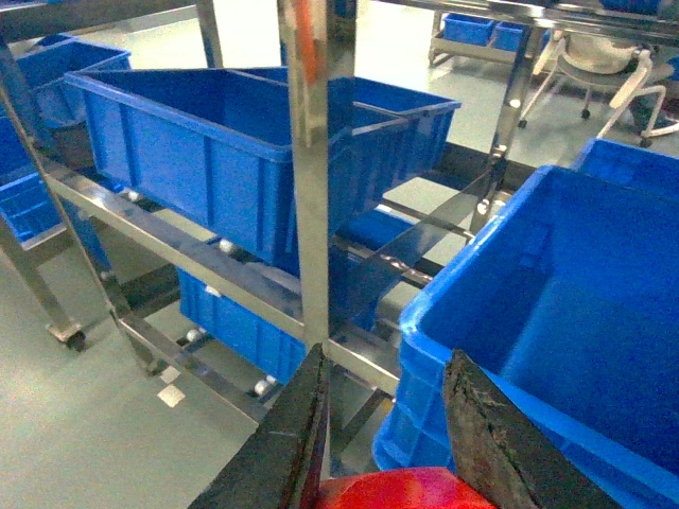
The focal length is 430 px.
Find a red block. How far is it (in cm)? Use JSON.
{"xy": [408, 490], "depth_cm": 7.7}
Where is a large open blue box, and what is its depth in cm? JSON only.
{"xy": [552, 309], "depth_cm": 58.4}
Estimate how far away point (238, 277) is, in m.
0.585
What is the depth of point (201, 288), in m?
0.959
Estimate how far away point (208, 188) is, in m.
0.599
